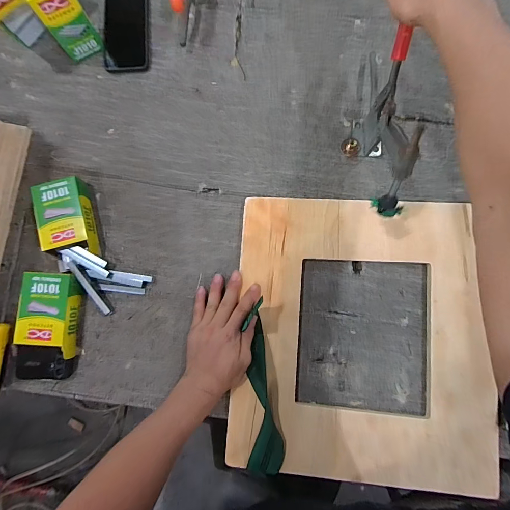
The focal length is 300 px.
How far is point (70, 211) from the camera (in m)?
0.48
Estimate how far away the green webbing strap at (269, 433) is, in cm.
44.2
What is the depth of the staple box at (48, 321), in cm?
48.2
